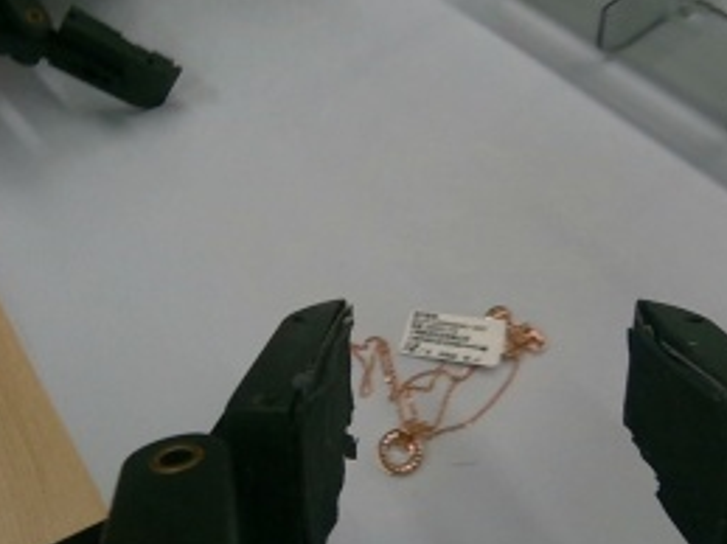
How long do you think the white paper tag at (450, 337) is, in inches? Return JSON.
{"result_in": 1.2}

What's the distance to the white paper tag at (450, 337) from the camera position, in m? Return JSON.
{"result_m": 0.182}

